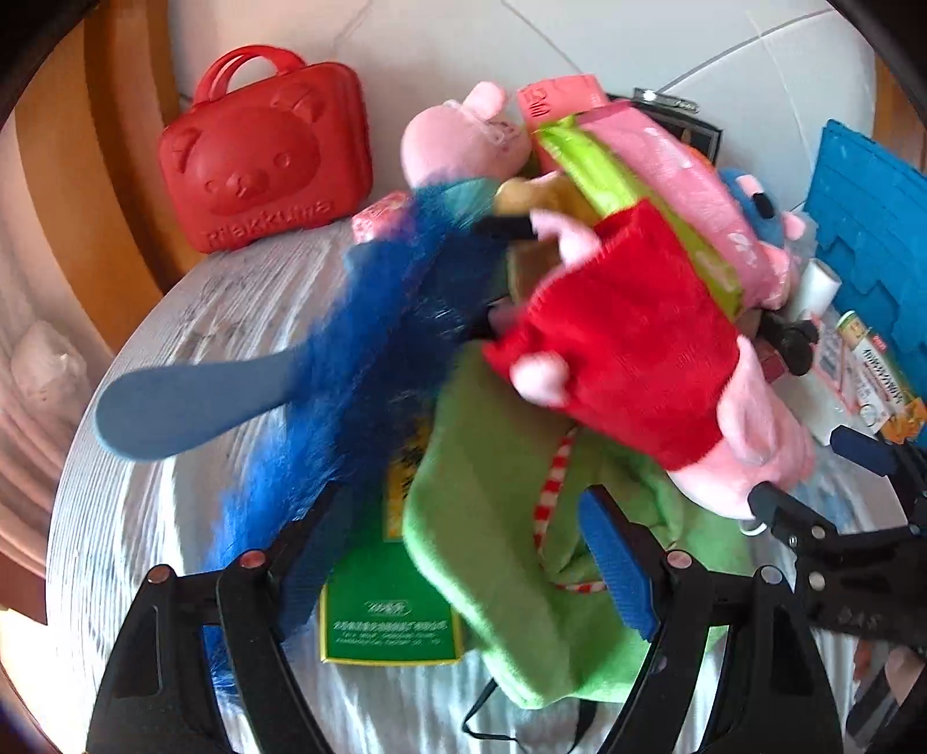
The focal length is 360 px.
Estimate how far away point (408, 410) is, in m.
0.15
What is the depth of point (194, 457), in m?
0.20
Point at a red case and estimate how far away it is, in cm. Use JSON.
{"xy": [275, 155], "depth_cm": 32.0}
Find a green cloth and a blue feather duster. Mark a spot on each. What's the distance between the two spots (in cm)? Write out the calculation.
Green cloth: at (548, 645), depth: about 11.3 cm
Blue feather duster: at (378, 359), depth: about 14.0 cm
Offset across the image: about 13.3 cm
Depth offset = 14.0 - 11.3 = 2.7 cm
Total distance = sqrt(offset across the image^2 + depth offset^2) = sqrt(13.3^2 + 2.7^2) = 13.6 cm
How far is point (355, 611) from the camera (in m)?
0.11
